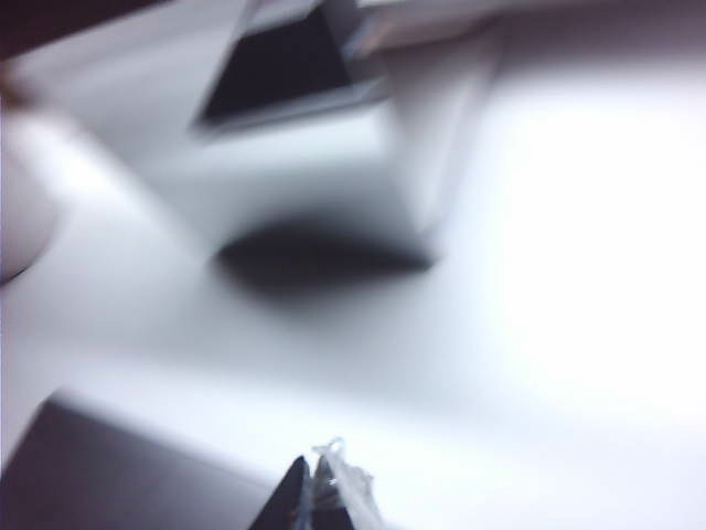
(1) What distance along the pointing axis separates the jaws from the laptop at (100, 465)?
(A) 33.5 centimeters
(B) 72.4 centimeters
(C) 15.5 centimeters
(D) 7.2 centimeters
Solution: C
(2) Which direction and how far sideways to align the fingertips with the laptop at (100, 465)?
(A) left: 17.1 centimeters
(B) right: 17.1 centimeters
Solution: A
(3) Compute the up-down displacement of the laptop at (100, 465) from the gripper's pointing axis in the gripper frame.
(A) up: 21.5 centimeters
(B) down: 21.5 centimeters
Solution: B
